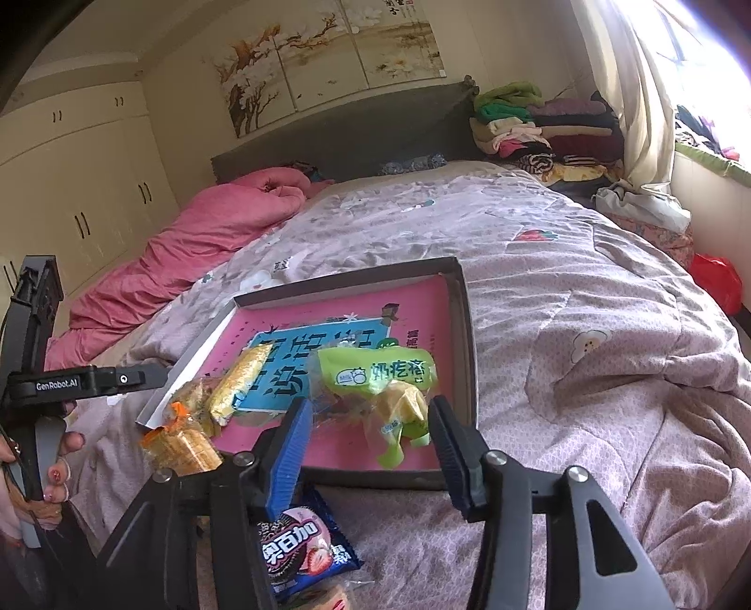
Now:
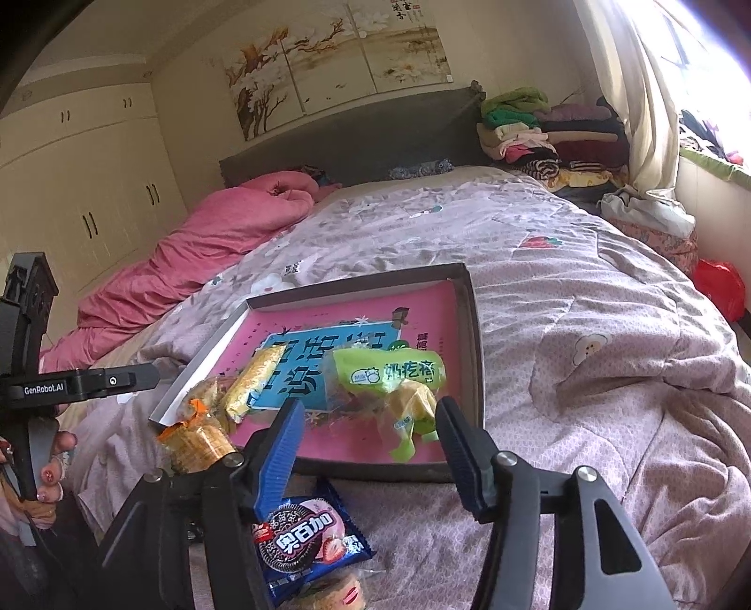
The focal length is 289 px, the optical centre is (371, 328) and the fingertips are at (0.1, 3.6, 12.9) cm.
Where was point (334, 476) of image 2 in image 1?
[320, 482]
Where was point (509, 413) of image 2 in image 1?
[504, 413]
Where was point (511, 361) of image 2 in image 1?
[506, 358]
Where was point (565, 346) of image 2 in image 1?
[563, 343]
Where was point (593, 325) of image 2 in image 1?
[591, 321]
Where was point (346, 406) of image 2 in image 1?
[332, 408]
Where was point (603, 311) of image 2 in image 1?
[602, 306]
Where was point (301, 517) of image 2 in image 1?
[285, 526]
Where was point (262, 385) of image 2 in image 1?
[247, 386]
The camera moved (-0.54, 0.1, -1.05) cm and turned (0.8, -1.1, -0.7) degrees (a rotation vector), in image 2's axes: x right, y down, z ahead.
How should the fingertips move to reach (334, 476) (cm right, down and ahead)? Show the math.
Same point in image 1: (320, 482)
Lens distortion: too large to triangulate
Estimated depth ~ 15.8 cm
Right of the camera ~ -2.3 cm
Down from the camera ~ 9.0 cm
Offset = (right, down, depth) - fingertips = (-2.3, 9.0, 15.8) - (0.1, 3.6, 12.9) = (-2.4, 5.4, 2.9) cm
Between the fingers? no
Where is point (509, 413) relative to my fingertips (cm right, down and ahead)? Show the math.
Same point in image 1: (504, 413)
Lens distortion: too large to triangulate
Estimated depth ~ 18.2 cm
Right of the camera ~ 9.7 cm
Down from the camera ~ 6.0 cm
Offset = (right, down, depth) - fingertips = (9.7, 6.0, 18.2) - (0.1, 3.6, 12.9) = (9.6, 2.4, 5.3) cm
Between the fingers? no
